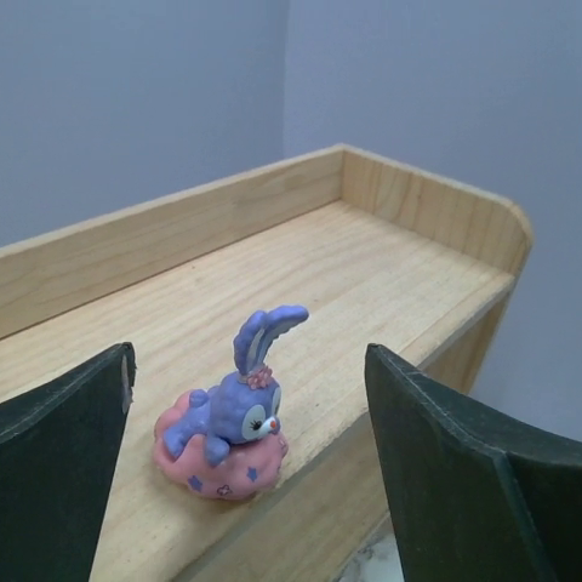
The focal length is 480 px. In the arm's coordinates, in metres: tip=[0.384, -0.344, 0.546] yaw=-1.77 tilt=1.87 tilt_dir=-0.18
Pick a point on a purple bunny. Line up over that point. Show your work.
Purple bunny: pixel (234, 412)
Where the gripper would land: (244, 536)
Gap right in the picture: about -0.005 m
Gap up in the picture: about 0.017 m
Picture right, in the arm's axes = (cos(yaw), sin(yaw)) = (cos(-1.77), sin(-1.77)) = (-0.198, -0.980)
Picture up, in the arm's axes = (-sin(yaw), cos(yaw)) = (0.980, -0.198)
Move = gap right * picture right + gap up * picture up = -0.005 * (-0.198, -0.980) + 0.017 * (0.980, -0.198) = (0.018, 0.002) m
New position = tip + move = (0.384, -0.344) + (0.018, 0.002) = (0.402, -0.342) m
Length of the move = sqrt(0.018^2 + 0.002^2) = 0.018 m
Lined up already (within 0.02 m)? 0.018 < 0.02, so yes
